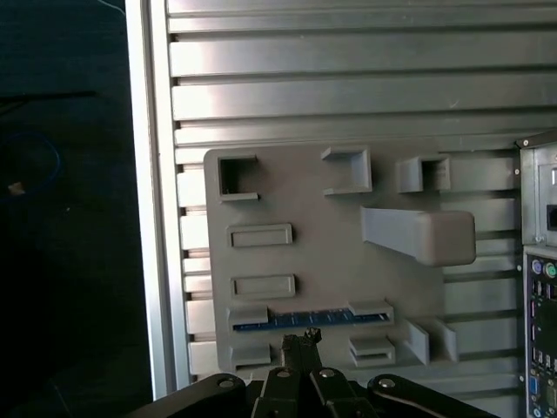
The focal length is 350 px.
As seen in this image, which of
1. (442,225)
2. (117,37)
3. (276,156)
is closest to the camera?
(442,225)

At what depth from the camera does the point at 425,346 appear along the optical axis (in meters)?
0.288

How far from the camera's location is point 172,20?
0.312 m

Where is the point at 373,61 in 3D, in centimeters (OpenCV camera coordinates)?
(9.0, -14.2, 32.0)

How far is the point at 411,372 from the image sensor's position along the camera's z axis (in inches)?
13.14

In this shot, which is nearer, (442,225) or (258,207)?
(442,225)

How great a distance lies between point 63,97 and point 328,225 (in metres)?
1.154

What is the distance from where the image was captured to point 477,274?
0.334m

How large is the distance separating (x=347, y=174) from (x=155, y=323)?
0.740 feet

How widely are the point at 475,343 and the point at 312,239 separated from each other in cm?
19.4

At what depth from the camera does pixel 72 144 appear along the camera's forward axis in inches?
44.01

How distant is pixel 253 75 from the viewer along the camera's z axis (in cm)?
31.8

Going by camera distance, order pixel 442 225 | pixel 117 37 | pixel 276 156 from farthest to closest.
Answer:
pixel 117 37, pixel 276 156, pixel 442 225

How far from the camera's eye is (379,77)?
0.322m

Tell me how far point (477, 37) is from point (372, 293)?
0.858ft

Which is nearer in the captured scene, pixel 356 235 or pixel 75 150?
pixel 356 235

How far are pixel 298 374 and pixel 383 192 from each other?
0.785 feet

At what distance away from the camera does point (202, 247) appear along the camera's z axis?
0.321m

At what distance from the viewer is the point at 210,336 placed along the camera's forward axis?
326 mm

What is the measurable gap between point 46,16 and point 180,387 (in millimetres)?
1304

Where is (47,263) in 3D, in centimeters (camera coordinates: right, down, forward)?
(-75.9, 16.4, 112.8)

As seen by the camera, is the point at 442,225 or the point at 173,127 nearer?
the point at 442,225

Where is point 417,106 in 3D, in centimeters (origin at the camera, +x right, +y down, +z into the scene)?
(13.2, -10.1, 32.4)
